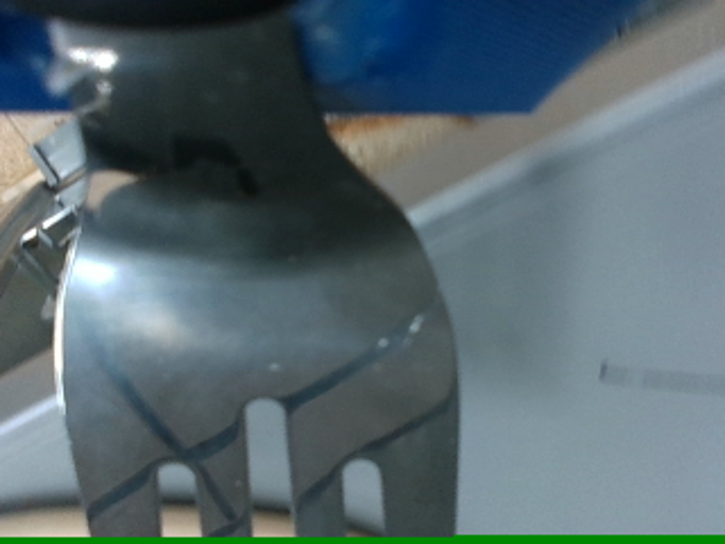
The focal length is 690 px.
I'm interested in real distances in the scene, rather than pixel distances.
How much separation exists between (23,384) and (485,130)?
162 millimetres

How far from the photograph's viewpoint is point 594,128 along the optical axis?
0.16 m

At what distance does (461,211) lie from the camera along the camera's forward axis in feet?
0.56

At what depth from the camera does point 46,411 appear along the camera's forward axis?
208 millimetres

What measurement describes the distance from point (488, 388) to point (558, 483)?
0.04 meters

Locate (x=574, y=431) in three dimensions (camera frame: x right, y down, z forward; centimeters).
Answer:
(5.9, 4.7, 20.3)

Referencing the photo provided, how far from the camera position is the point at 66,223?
0.32 meters

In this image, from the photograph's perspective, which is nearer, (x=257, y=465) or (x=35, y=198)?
(x=257, y=465)

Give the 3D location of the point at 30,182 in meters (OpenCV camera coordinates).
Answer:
(-0.180, -0.046, 0.368)

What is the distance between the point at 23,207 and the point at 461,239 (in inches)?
10.08

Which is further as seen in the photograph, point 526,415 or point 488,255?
point 526,415

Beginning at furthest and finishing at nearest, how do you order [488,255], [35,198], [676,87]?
[35,198] > [488,255] > [676,87]

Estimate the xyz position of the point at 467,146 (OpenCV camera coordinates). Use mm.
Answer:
(24, -31, 174)

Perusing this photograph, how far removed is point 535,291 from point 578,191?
0.094 ft

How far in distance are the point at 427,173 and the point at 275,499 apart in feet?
0.38

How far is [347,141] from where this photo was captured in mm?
263

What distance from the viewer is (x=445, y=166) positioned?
17.4 centimetres

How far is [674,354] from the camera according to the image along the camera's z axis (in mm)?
187

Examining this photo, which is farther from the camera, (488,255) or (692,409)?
(692,409)

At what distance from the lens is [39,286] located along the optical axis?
313mm

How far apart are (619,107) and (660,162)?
0.02 meters

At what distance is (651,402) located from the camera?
0.644 feet

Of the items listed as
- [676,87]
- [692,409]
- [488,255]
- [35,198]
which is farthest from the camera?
[35,198]
